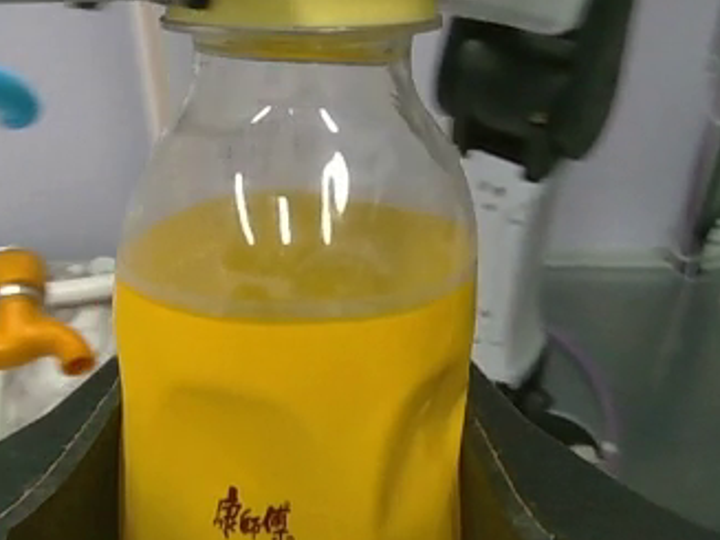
Compute the depth of the point at 694,415 in camera coordinates. Answer in centimetres. Leave out the unit. Answer: 80.1
Which one is closer to the lens, the point at 25,232 or the point at 371,76, in this image? Answer: point at 371,76
distance camera the point at 311,300
Answer in centimetres. Leave out the unit. Answer: 9.2
how much further is the point at 47,232 than the point at 538,214 from the cam
Answer in centimetres. Leave out the unit. Answer: 44.4
